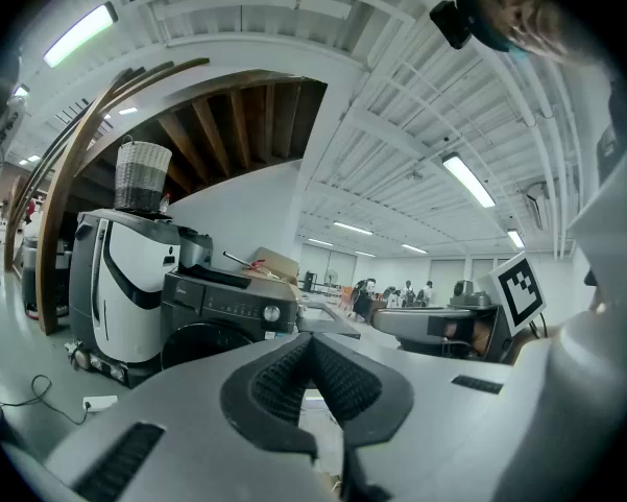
Operator: How far off is the spot at pixel (410, 247) from whoever took this picture?
Robot: 5.07 meters
Operator: Please compare the spot at pixel (447, 224) and the spot at pixel (221, 176) and say which is nearer to the camera.
Robot: the spot at pixel (221, 176)
Operator: If I'm looking through this camera, how far away is the spot at pixel (222, 226)?
Robot: 1.81 meters
Operator: distance camera the spot at pixel (183, 324)
Robot: 0.50 meters
Operator: Guess how far the spot at pixel (197, 145) is from the lens.
Robot: 1.17 meters
Operator: How far is the spot at pixel (305, 307) from the spot at pixel (221, 176)?
Robot: 1.90 meters
Operator: Is the spot at pixel (305, 307) less than 1.7 meters from the camera? Write 1 for yes and 0 for no.
Robot: 1
